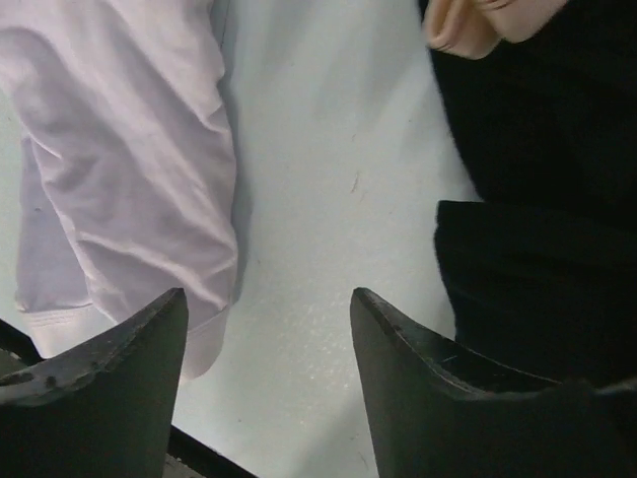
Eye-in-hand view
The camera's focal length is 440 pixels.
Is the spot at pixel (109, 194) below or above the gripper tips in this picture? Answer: above
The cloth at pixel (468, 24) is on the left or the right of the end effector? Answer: right
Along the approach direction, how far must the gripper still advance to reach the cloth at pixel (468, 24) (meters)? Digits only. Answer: 0.026
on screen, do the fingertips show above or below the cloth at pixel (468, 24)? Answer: below
